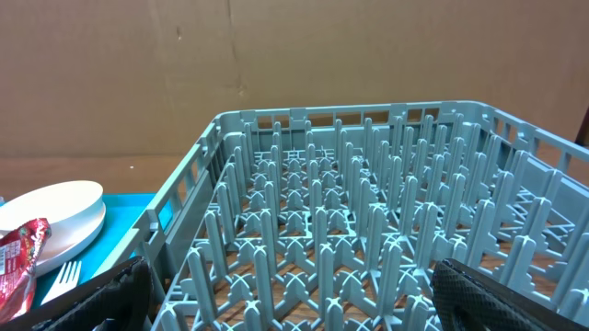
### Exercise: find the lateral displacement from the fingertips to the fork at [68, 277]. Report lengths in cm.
24.9 cm left

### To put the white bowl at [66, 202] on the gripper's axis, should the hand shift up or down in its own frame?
down

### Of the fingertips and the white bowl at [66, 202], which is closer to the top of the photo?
the white bowl at [66, 202]

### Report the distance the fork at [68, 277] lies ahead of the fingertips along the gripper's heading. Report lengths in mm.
approx. 172 mm

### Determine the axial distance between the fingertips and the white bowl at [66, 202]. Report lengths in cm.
approx. 27.4 cm

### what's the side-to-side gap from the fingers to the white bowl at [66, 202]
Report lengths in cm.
31.2 cm left

